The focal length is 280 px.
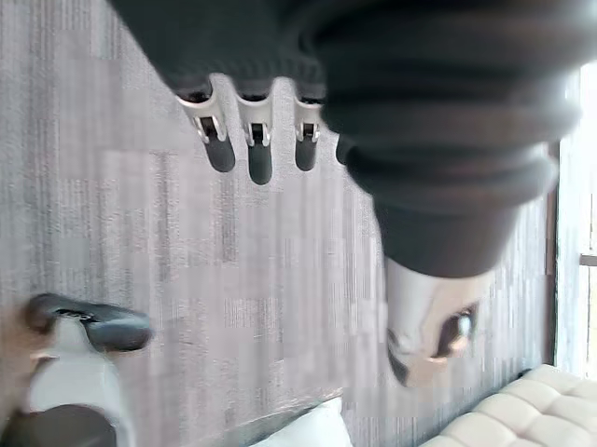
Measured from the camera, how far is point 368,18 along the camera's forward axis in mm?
48

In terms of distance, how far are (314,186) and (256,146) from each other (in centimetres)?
58.3

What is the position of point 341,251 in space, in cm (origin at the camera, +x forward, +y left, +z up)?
(79.5, -10.2, -5.8)

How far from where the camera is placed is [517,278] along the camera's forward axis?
4.559 feet

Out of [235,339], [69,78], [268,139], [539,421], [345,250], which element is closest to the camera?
[268,139]

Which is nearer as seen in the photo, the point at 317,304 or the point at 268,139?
the point at 268,139

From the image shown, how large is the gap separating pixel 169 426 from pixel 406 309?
68.3 centimetres

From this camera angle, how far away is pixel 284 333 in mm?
704

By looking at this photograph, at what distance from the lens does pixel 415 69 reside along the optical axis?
4.4 cm

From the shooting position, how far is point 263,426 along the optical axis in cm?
67.6

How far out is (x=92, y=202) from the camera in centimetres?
48.5

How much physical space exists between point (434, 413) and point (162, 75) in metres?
1.306

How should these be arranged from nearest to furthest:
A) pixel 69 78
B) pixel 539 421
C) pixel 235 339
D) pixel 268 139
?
pixel 268 139
pixel 69 78
pixel 235 339
pixel 539 421

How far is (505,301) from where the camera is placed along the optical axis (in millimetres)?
1327

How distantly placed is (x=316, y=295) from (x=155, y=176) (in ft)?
1.544

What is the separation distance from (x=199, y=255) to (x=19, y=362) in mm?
302

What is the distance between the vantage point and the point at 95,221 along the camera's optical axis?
0.488 m

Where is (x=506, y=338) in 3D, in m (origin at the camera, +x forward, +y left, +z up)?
(1.341, -0.955, -0.510)

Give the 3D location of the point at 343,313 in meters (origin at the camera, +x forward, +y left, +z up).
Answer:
(0.807, -0.109, -0.235)

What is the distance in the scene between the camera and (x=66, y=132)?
462 mm

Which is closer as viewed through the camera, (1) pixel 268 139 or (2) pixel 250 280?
(1) pixel 268 139

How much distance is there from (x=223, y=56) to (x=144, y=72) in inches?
23.09
